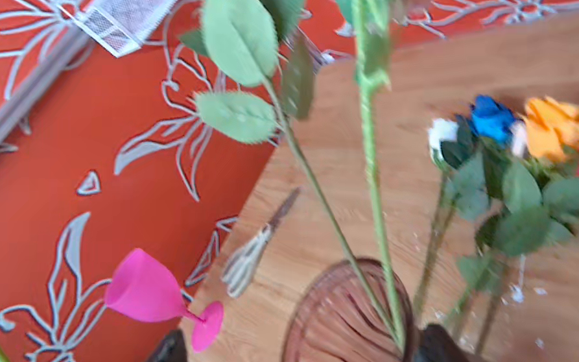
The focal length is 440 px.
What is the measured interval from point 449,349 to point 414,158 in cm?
55.5

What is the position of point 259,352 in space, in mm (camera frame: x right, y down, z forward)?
(-40, 213, 653)

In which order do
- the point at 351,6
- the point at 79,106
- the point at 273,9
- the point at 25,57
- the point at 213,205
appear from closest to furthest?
1. the point at 351,6
2. the point at 273,9
3. the point at 25,57
4. the point at 79,106
5. the point at 213,205

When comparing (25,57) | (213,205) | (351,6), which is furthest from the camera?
(213,205)

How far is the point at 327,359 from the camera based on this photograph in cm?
30.8

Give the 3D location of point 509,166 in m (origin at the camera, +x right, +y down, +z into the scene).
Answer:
(0.216, -0.016, 0.423)

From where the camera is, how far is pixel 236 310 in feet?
2.431

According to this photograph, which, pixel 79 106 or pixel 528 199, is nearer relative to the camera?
pixel 528 199

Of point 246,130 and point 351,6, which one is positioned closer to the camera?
point 351,6

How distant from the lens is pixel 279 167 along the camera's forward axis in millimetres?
882

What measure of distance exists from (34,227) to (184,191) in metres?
0.254

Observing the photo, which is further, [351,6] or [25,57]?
[25,57]

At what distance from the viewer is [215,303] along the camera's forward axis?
30.94 inches

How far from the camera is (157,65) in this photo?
82.8 cm

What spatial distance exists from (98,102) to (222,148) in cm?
25.4

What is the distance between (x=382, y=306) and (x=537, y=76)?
0.411m

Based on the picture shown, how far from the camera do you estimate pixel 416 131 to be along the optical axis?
2.119 ft

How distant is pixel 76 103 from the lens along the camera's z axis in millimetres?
760

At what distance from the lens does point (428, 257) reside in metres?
0.520

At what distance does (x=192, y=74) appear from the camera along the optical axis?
86.9 cm

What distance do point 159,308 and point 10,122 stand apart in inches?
14.04

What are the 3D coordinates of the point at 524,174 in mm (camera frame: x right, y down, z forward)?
(229, -8, 421)

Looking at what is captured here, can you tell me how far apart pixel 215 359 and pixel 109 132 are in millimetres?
400
